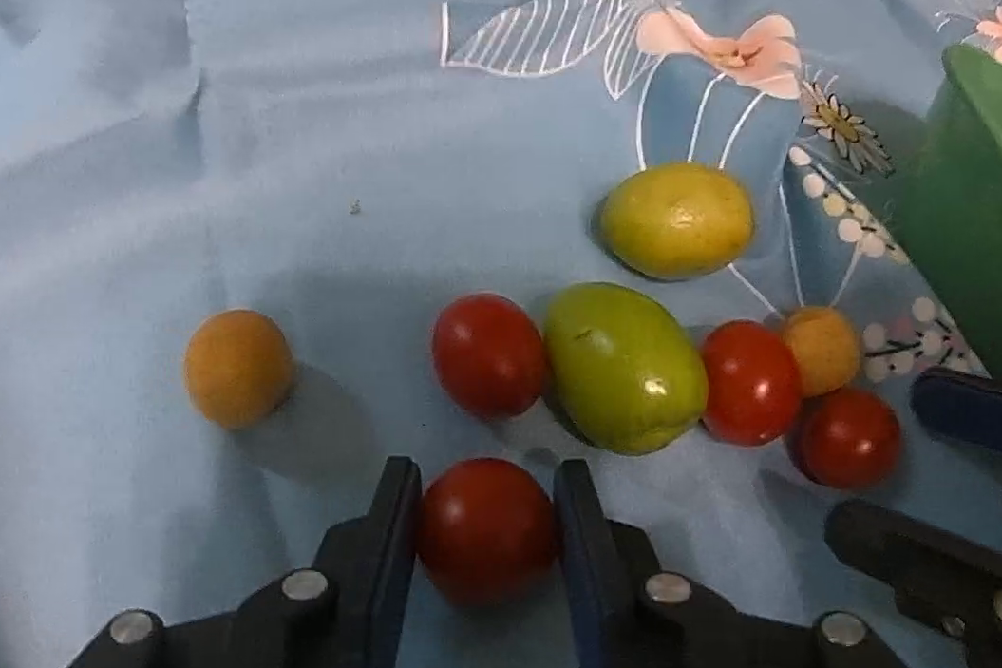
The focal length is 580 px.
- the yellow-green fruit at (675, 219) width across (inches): 1.3
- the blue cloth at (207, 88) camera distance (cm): 14.9
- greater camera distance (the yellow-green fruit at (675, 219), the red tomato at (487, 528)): yellow-green fruit
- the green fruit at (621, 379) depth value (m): 0.122
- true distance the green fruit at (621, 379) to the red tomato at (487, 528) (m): 0.043
